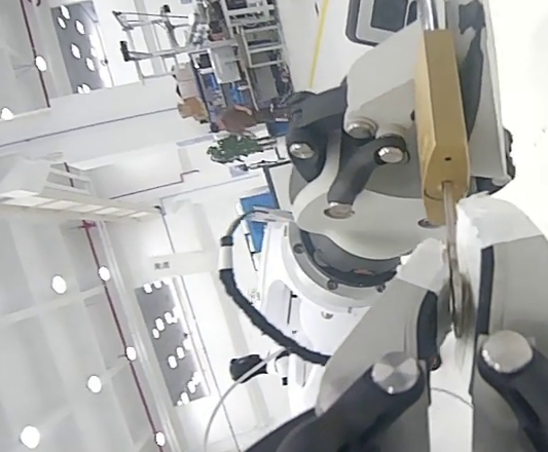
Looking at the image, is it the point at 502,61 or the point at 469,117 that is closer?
the point at 469,117

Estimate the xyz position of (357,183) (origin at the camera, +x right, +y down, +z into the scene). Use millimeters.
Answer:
(29, -15, 170)

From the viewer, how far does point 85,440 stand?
5.633 metres

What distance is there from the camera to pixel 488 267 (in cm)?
10.3

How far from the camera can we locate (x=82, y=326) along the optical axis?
6.341 m

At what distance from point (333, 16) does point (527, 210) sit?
3860 millimetres

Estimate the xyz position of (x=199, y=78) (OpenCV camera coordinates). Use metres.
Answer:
(-0.771, -1.675, 6.011)

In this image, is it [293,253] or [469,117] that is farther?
[293,253]

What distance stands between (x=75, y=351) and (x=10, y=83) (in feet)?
9.829

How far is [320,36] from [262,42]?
179.8cm

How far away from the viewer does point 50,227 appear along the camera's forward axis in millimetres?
6415

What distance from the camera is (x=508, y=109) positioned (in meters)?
0.437

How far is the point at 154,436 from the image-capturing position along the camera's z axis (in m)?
6.978

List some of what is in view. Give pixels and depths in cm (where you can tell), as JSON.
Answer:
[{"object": "silver key", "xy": [455, 293]}, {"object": "padlock", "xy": [440, 116], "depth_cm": 11.6}]

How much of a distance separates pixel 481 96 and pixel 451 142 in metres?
0.024

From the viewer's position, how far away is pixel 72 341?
6.062m

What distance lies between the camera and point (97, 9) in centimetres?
684.2
